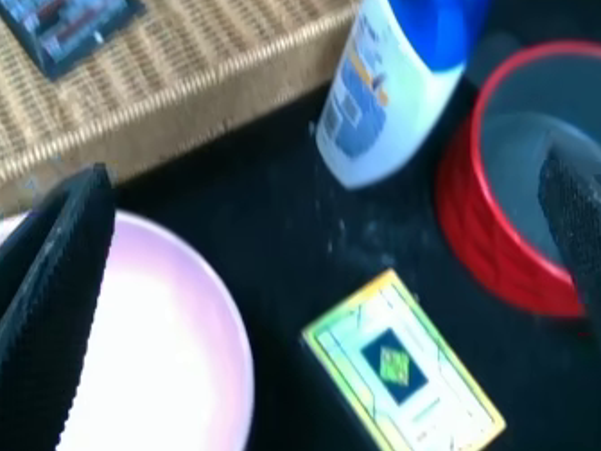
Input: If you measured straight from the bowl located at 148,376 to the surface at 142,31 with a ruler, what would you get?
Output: about 21.0 cm
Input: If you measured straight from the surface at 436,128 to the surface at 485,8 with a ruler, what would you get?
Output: about 16.3 cm
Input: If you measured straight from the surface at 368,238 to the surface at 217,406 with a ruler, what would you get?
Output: about 13.2 cm
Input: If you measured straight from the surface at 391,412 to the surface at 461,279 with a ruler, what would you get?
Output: about 9.1 cm
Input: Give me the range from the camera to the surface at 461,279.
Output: about 34.2 cm
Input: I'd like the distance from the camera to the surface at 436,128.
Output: about 37.6 cm
